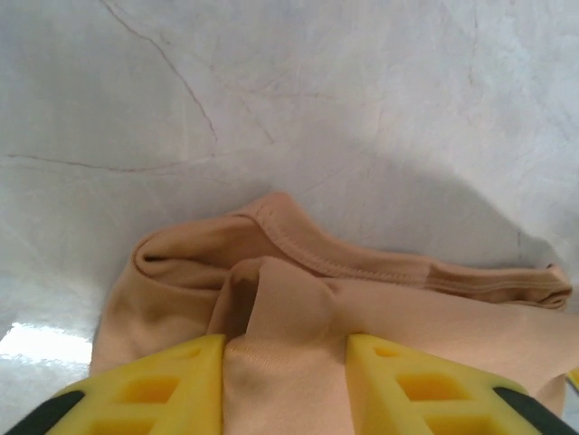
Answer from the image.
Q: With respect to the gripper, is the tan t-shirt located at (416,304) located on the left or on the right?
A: right
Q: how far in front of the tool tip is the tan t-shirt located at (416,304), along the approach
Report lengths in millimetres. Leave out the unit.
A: 21
